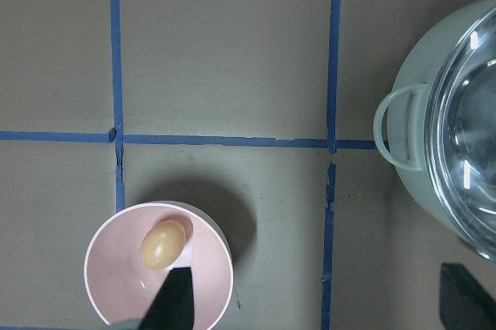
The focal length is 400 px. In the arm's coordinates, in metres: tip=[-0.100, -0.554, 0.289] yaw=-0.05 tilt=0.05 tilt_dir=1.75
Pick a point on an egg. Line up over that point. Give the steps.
Egg: pixel (163, 243)
Going straight down, the gripper lands at: (298, 164)
Error right in the image: about -0.145 m
Error up in the image: about -0.075 m
Image right, in the arm's axes = (cos(yaw), sin(yaw)) = (cos(-0.05), sin(-0.05)) = (0.999, -0.050)
Image up, in the arm's axes = (-sin(yaw), cos(yaw)) = (0.050, 0.999)
Move = error right * image right + error up * image up = -0.145 * (0.999, -0.050) + (-0.075) * (0.050, 0.999) = (-0.149, -0.068) m
New position = tip + move = (-0.100, -0.554) + (-0.149, -0.068) = (-0.249, -0.622) m
Distance to move = sqrt((-0.149)^2 + (-0.068)^2) = 0.164 m
Lined up before moving (within 0.02 m)? 0.164 >= 0.02, so no
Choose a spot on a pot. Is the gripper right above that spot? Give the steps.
Pot: pixel (470, 106)
Going straight down, the gripper lands at: (298, 164)
Error right in the image: about 0.171 m
Error up in the image: about 0.061 m
Image right, in the arm's axes = (cos(yaw), sin(yaw)) = (cos(-0.05), sin(-0.05)) = (0.999, -0.050)
Image up, in the arm's axes = (-sin(yaw), cos(yaw)) = (0.050, 0.999)
Move = error right * image right + error up * image up = 0.171 * (0.999, -0.050) + 0.061 * (0.050, 0.999) = (0.174, 0.052) m
New position = tip + move = (-0.100, -0.554) + (0.174, 0.052) = (0.074, -0.502) m
Distance to move = sqrt(0.174^2 + 0.052^2) = 0.182 m
Lined up (within 0.02 m)? 0.182 >= 0.02, so no
